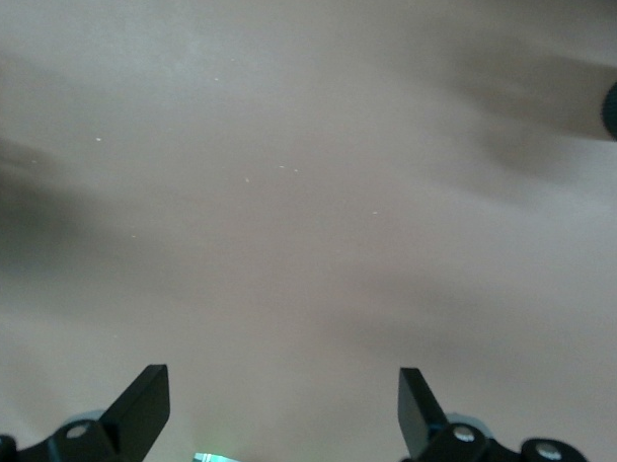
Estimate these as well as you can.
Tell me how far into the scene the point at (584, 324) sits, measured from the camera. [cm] 60.8 cm
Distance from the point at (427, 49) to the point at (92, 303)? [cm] 62.6 cm
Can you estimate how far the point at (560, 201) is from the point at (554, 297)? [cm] 15.1 cm
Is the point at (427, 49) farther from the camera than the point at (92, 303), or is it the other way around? the point at (92, 303)
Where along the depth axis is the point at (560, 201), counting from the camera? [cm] 56.9 cm
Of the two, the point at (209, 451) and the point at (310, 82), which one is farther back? the point at (209, 451)
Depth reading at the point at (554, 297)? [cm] 60.0 cm
